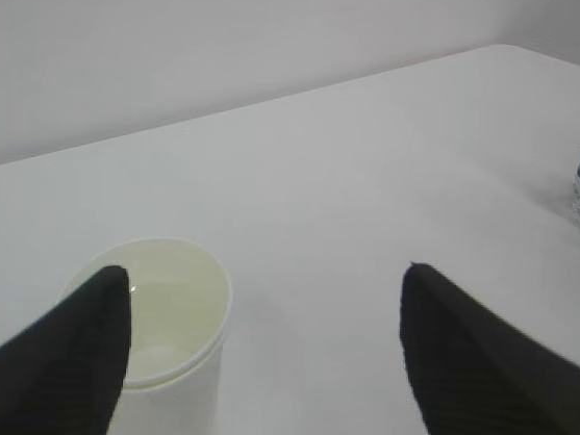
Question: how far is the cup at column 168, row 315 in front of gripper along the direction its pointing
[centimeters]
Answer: 10.7 cm

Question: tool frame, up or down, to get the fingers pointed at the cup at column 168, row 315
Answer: Down

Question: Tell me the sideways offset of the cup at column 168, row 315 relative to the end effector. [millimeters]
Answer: Left: 46 mm

